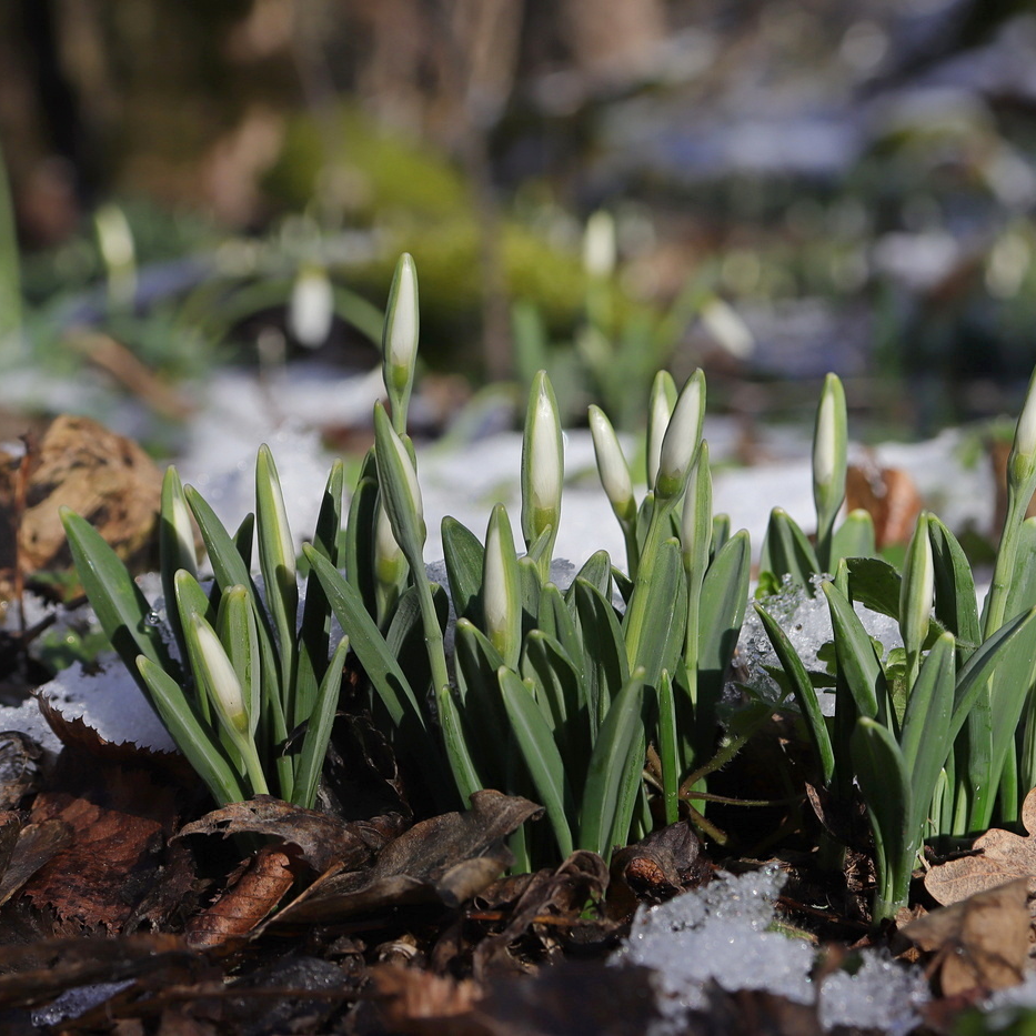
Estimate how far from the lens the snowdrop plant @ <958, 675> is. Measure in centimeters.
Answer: 25.7 centimeters
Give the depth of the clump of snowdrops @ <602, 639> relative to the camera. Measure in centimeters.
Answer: 25.9 centimeters
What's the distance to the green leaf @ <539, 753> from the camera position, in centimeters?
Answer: 25.2 centimeters
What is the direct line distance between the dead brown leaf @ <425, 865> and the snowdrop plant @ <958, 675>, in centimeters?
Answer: 9.7 centimeters
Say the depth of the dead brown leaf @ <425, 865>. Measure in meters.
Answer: 0.259 meters
